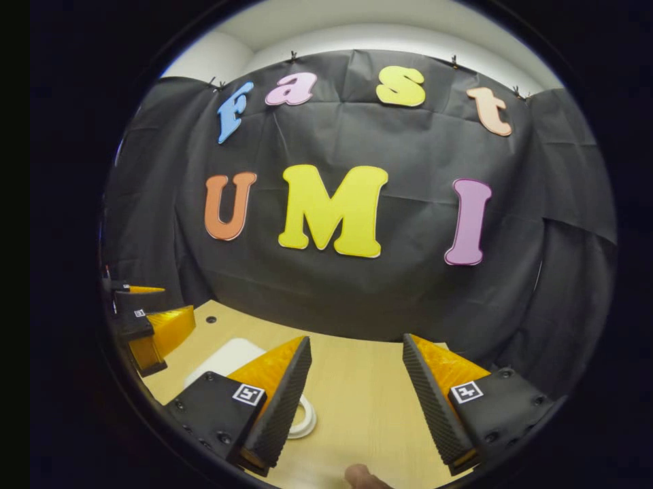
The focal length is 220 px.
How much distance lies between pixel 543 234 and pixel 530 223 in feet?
0.301

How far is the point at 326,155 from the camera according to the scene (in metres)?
0.680

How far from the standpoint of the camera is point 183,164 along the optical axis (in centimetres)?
73.6

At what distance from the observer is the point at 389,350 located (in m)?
0.687

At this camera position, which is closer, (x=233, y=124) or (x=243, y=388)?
(x=243, y=388)

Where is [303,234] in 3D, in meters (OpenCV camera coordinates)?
(-0.075, -0.038, 0.733)

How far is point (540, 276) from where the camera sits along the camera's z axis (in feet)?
1.833

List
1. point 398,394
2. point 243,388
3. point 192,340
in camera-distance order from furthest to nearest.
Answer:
1. point 192,340
2. point 398,394
3. point 243,388

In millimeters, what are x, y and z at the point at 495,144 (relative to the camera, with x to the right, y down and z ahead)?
(564, -424, 539)

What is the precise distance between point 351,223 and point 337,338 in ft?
1.562

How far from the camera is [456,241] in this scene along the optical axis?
0.613m

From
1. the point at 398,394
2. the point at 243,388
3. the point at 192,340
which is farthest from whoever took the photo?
the point at 192,340

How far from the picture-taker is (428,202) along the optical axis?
0.620 meters

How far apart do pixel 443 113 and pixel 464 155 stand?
19.3cm

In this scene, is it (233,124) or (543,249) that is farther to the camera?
(233,124)

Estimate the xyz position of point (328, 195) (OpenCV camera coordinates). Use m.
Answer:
(0.006, -0.179, 0.696)

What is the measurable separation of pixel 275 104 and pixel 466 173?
2.491 ft

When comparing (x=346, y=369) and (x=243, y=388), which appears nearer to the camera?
(x=243, y=388)

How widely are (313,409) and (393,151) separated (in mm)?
856

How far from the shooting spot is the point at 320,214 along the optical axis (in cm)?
70.6

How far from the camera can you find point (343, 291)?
71.9 centimetres

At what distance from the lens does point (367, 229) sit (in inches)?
26.60

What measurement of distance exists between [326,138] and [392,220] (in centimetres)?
38.0
